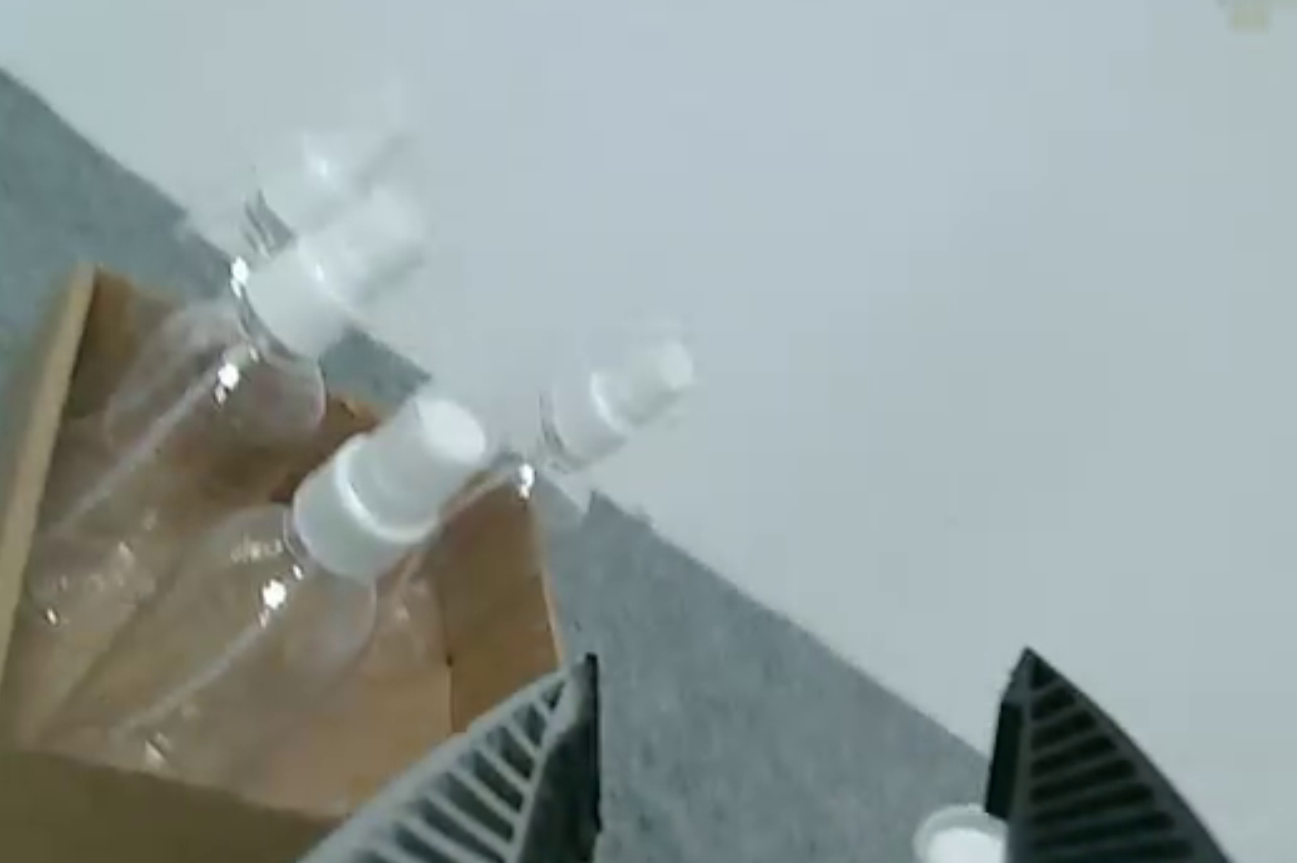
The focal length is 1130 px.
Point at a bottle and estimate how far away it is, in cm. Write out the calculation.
Position in the image: (259, 620)
Edge pixels: (206, 538), (353, 662)
Size in pixels = √((353 − 206)² + (662 − 538)²) = 192 px
Actual size ≈ 4.0 cm
Depth = focal length × actual size ÷ size in pixels = 1130 × 4.0 ÷ 192 = 23.5 cm
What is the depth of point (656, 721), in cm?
38.4
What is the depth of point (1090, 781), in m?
0.102
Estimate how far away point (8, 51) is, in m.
0.407
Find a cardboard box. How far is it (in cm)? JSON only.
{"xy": [36, 819], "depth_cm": 21.7}
